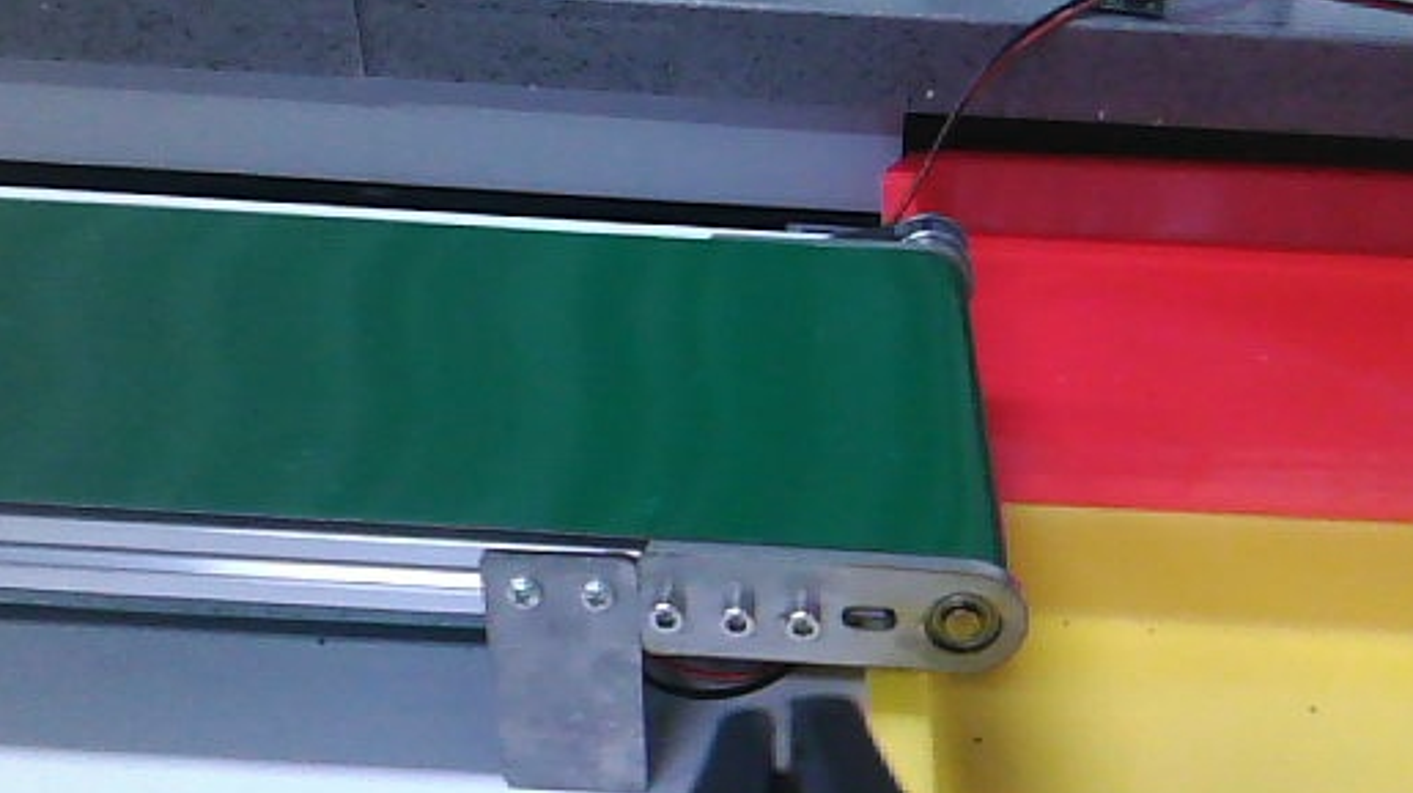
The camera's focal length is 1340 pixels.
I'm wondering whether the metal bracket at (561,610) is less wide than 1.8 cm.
No
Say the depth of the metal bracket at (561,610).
I'd say 0.291 m.
